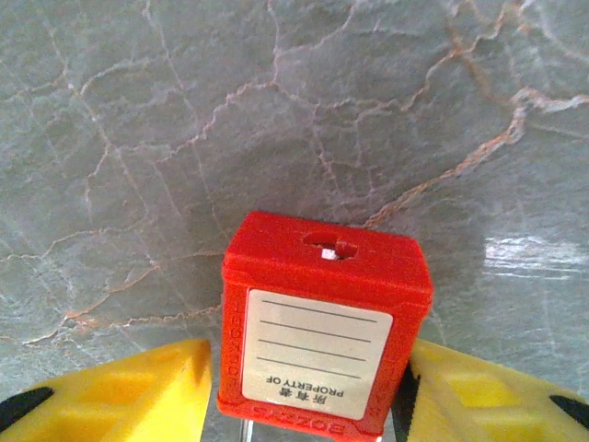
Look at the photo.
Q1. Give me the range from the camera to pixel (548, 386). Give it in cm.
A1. 6.4

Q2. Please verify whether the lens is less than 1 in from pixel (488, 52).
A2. no

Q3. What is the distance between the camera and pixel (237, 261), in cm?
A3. 6.6

